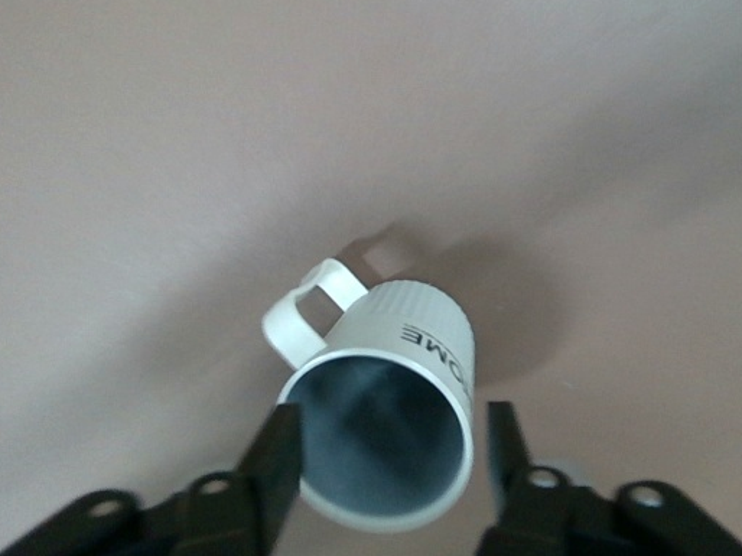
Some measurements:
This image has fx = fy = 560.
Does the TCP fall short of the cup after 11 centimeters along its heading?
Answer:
No.
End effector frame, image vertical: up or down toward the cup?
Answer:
Down.
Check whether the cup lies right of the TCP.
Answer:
No.
